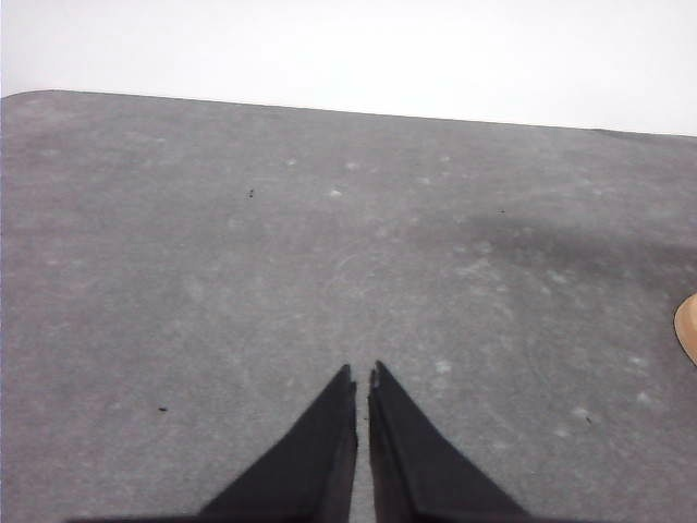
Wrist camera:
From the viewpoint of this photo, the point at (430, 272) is 14.7 inches away.
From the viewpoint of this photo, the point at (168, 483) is 8.5 inches away.
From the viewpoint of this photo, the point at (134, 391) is 10.1 inches away.
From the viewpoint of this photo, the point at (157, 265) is 13.8 inches away.
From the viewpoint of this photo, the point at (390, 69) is 26.2 inches away.
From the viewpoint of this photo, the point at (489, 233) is 17.1 inches away.
